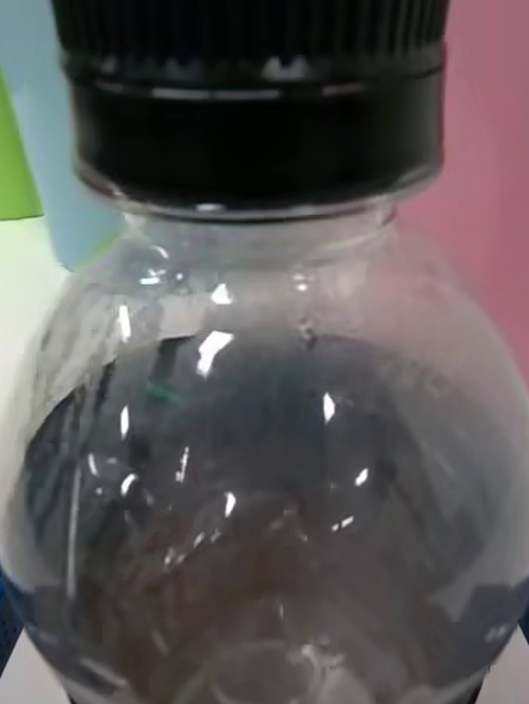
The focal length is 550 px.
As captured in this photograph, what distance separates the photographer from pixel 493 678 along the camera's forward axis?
16.3cm

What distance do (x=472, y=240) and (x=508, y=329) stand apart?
0.136 ft

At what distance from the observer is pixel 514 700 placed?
158 mm

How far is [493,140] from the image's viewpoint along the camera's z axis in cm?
19.4

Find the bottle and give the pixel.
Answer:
(271, 466)

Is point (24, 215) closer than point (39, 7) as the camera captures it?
No

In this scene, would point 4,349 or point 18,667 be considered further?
point 4,349

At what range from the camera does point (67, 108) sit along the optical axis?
1.015 ft

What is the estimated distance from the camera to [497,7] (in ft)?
0.569

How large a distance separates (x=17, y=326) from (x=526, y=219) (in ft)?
0.919

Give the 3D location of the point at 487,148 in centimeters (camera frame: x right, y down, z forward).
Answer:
(8.0, -7.3, 19.6)

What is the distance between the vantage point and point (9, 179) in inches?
17.51

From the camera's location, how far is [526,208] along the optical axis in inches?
7.87

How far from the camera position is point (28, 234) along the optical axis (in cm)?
44.5

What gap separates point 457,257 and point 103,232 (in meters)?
0.223

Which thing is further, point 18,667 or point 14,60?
point 14,60

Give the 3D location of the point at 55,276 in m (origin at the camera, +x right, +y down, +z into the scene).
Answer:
(-0.147, -0.053, 0.384)
